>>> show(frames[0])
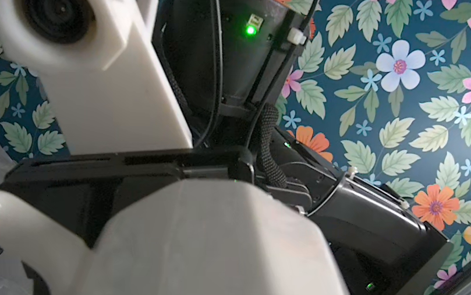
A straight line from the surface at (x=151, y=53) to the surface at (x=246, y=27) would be 87 millimetres long.
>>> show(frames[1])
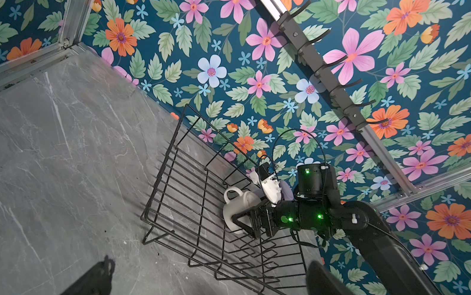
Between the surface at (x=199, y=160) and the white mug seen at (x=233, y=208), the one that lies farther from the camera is the surface at (x=199, y=160).
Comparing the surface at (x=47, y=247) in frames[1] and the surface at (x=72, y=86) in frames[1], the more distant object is the surface at (x=72, y=86) in frames[1].
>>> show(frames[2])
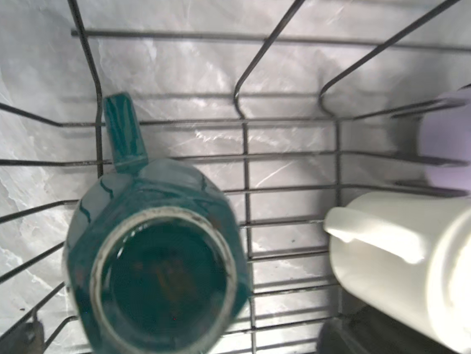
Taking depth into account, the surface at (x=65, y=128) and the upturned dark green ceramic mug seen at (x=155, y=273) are 160 millimetres apart.
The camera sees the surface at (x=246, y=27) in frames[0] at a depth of 205 millimetres.
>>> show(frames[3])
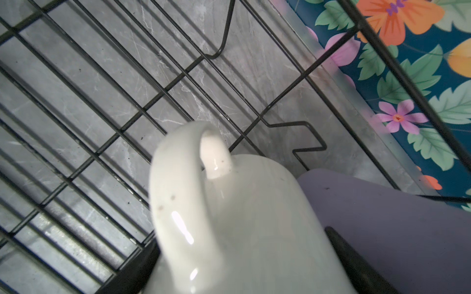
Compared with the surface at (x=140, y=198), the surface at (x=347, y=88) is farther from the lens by 83 millimetres.
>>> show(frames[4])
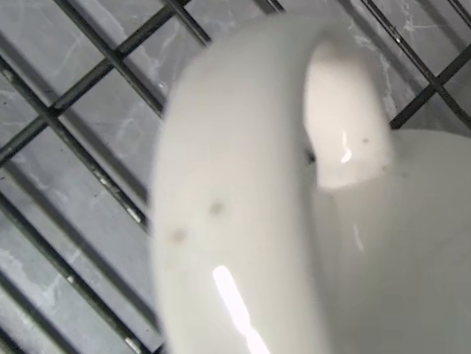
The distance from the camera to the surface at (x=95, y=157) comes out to 192 millimetres.
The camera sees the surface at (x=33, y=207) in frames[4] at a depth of 197 millimetres.
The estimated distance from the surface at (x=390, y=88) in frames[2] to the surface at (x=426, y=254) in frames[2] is 173 millimetres.
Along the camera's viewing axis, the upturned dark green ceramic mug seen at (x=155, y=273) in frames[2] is 87 millimetres out.
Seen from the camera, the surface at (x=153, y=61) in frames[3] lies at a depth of 171 millimetres.
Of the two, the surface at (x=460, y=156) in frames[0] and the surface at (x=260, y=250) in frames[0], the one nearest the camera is the surface at (x=260, y=250) in frames[0].
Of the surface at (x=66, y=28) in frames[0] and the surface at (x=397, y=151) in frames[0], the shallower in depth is the surface at (x=66, y=28) in frames[0].
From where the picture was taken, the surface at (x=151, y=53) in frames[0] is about 129 millimetres away.
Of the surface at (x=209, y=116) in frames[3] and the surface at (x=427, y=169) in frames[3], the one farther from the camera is the surface at (x=427, y=169) in frames[3].
